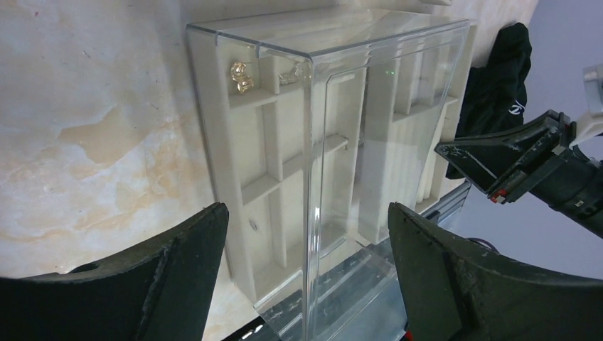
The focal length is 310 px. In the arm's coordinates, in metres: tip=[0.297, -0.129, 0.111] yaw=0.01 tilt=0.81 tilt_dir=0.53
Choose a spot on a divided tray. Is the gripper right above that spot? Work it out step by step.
Divided tray: pixel (213, 128)
Going straight down, the gripper lands at: (228, 159)
Error right in the image ≈ -0.002 m
Error up in the image ≈ 0.019 m
Image right, in the arm's axes = (cos(yaw), sin(yaw)) = (cos(0.01), sin(0.01)) = (1.000, 0.010)
Image up, in the arm's axes = (-sin(yaw), cos(yaw)) = (-0.010, 1.000)
Move = error right * image right + error up * image up = -0.002 * (1.000, 0.010) + 0.019 * (-0.010, 1.000) = (-0.002, 0.019) m
Target = tip + move = (0.297, -0.129) + (-0.002, 0.019) = (0.295, -0.110) m
Length of the move = sqrt((-0.002)^2 + 0.019^2) = 0.019 m
Lined up (within 0.02 m)? 0.019 < 0.02, so yes
